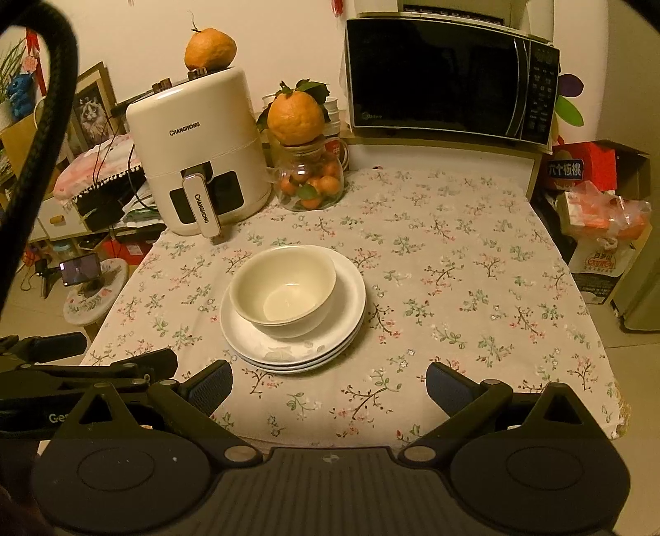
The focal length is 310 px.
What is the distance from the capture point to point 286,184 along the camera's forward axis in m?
0.541

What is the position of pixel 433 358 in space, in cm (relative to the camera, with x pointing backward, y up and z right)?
(-33.0, -7.8, 11.5)

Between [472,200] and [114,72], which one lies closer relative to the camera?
[472,200]

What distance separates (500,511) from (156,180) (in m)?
0.595

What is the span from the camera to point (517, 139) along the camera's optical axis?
0.521 metres

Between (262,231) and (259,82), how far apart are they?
60.3 cm

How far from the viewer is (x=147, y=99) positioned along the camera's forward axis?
35.7 centimetres

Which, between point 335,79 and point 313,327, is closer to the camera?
point 313,327

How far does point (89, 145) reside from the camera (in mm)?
898

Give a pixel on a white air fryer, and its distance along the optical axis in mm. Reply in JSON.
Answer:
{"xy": [198, 161], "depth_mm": 448}

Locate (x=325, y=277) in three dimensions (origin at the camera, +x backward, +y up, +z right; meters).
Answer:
(-0.341, 0.014, -0.008)

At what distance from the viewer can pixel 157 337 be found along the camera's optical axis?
1.268 feet

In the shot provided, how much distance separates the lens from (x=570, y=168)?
603mm

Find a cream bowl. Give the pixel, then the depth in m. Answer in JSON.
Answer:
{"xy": [285, 291], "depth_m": 0.367}

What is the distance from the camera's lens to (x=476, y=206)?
549 mm

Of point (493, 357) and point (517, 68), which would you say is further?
point (517, 68)

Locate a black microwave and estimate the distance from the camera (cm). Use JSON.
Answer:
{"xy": [450, 78], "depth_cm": 45.9}

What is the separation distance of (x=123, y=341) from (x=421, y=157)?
0.703 m

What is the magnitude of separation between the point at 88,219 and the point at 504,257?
4.231ft

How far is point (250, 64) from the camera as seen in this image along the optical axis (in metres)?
0.727
